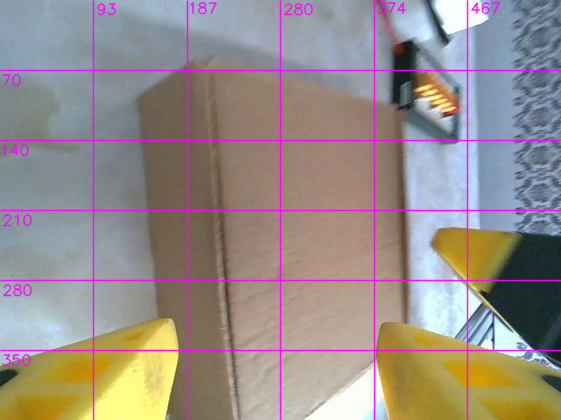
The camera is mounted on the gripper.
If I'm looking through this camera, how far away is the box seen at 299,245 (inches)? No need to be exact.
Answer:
The range from the camera to the box seen at 299,245 is 6 inches.
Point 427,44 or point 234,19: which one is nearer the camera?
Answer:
Of point 427,44 and point 234,19, the lower depth value goes to point 234,19.
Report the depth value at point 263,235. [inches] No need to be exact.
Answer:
The photo places point 263,235 at a depth of 5 inches.
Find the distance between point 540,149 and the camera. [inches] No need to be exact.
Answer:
Looking through the camera, point 540,149 is about 21 inches away.
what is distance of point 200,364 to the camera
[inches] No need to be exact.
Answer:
Point 200,364 has a depth from the camera of 5 inches.
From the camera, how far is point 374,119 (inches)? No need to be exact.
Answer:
From the lens, point 374,119 is about 8 inches away.
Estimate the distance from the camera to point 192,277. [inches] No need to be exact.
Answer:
Looking through the camera, point 192,277 is about 5 inches away.
